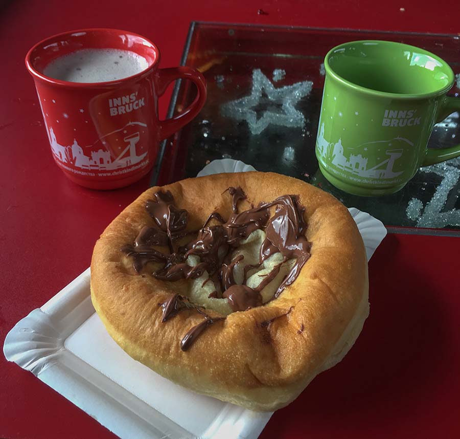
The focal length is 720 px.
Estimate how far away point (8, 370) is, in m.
0.39
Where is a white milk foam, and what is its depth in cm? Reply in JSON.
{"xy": [96, 65], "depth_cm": 46.2}
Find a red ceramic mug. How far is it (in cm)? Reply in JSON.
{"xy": [107, 110], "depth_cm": 43.6}
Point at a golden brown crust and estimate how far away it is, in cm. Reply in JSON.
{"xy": [242, 333], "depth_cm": 36.0}
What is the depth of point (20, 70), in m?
0.61
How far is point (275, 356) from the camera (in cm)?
35.8
